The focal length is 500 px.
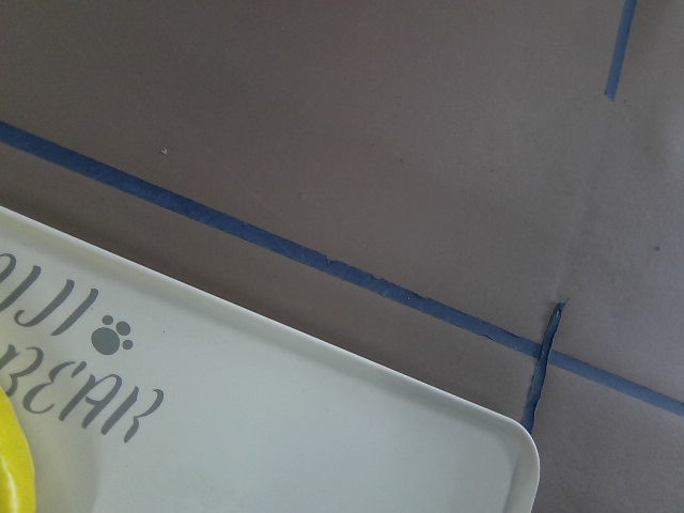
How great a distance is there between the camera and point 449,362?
31.6cm

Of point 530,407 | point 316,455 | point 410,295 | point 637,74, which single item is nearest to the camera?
point 316,455

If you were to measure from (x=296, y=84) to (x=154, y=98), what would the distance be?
0.270ft

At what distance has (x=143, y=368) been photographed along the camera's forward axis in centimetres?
25.6

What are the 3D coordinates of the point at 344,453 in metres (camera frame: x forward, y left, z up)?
(0.286, -0.001, -0.112)

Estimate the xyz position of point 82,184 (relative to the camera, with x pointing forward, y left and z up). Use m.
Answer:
(0.257, 0.135, 0.039)

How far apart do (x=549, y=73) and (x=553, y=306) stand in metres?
0.170

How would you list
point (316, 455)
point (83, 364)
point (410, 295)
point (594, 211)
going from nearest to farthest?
1. point (83, 364)
2. point (316, 455)
3. point (410, 295)
4. point (594, 211)

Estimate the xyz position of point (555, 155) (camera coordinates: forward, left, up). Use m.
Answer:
(0.359, -0.153, 0.075)

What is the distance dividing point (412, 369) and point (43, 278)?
0.209 meters

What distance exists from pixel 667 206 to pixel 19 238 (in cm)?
44.0

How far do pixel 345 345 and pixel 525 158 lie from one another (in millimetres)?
184

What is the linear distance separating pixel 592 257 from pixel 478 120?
0.131 meters

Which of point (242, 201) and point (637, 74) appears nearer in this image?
point (242, 201)

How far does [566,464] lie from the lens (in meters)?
0.337

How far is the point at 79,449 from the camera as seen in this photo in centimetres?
24.3

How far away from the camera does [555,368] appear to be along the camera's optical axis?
0.342 m

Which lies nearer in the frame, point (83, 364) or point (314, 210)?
point (83, 364)

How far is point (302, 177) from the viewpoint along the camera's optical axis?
0.296 meters

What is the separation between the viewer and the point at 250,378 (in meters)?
0.273

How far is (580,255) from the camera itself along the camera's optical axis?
1.173 feet

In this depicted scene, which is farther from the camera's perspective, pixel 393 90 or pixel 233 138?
pixel 393 90

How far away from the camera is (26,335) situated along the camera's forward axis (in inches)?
9.48
